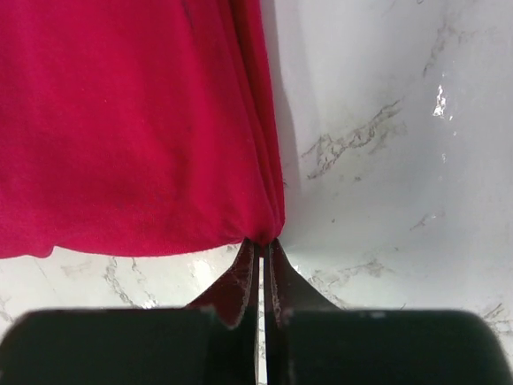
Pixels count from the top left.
Input: The red cloth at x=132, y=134 is on the left or the right of the end effector?
Output: Left.
Input: how much further does the gripper need to advance to be level with the red cloth
(in mm)
Output: About 28 mm.
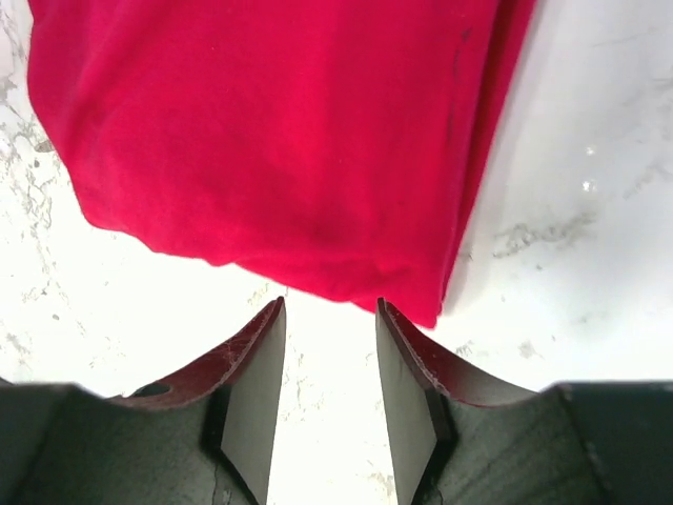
Input: The red cloth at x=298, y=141 is on the left or the right of the end effector?
Output: Left.
Input: how much further does the gripper need to advance to be level with the red cloth
(in mm)
Output: About 68 mm.
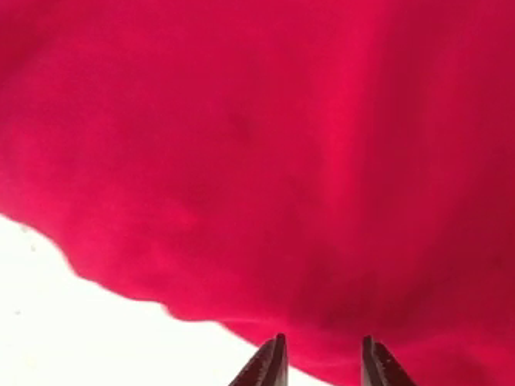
Input: how much further does the gripper need to advance to be level with the red cloth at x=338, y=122
(in mm)
Output: About 57 mm.
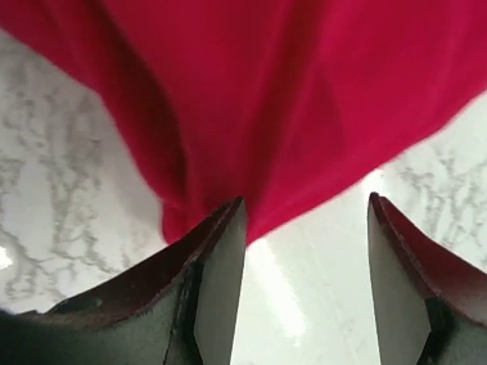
Input: how much further does the gripper need to advance to be level with the red cloth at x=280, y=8
(in mm)
Output: About 52 mm.
